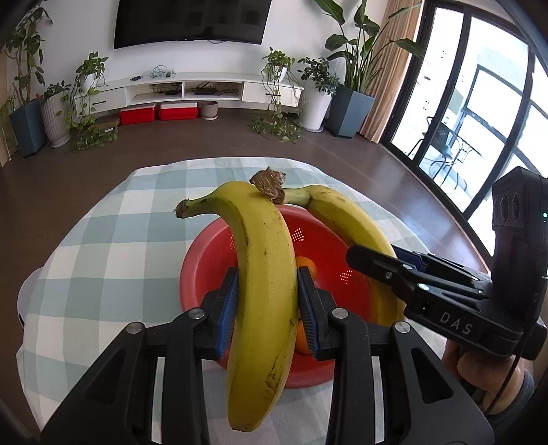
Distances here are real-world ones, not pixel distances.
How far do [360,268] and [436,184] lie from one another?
2.419 metres

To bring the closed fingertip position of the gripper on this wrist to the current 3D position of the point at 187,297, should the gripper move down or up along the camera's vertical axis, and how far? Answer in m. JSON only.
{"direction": "down", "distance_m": 0.031}

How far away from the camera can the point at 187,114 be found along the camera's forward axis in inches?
63.42

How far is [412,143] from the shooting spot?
198.6 centimetres

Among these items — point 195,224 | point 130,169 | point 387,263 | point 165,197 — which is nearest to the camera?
point 387,263

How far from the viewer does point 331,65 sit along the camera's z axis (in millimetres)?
1708

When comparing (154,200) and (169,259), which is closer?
(169,259)

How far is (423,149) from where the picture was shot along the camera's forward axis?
176.9cm

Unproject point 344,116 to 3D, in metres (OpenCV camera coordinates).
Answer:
(0.768, -1.026, 1.820)

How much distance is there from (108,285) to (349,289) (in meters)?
0.281

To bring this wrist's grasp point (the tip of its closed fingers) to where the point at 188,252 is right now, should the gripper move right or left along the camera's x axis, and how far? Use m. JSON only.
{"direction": "left", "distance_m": 0.075}

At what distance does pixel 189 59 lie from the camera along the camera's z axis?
1389mm

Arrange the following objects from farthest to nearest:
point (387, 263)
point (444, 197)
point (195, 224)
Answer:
point (444, 197)
point (195, 224)
point (387, 263)

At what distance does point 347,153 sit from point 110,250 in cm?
192.6

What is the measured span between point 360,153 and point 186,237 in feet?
6.591

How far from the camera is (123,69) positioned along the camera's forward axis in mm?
1185

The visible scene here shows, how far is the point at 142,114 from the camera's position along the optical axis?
1464mm

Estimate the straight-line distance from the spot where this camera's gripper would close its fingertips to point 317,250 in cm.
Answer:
13.6

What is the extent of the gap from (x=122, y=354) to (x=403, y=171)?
8.014 ft

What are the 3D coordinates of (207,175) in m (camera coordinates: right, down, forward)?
(-0.109, -0.081, 0.371)

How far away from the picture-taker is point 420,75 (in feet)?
5.158

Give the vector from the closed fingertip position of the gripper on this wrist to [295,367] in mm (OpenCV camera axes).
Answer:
(24, 91, 18)

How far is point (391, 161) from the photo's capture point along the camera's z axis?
1979 millimetres

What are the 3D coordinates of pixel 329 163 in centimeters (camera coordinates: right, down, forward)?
(49.0, -44.3, 156.3)

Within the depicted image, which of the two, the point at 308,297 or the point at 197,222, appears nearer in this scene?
the point at 308,297

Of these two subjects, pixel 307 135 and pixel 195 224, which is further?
pixel 307 135

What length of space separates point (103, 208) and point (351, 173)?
1.601 metres
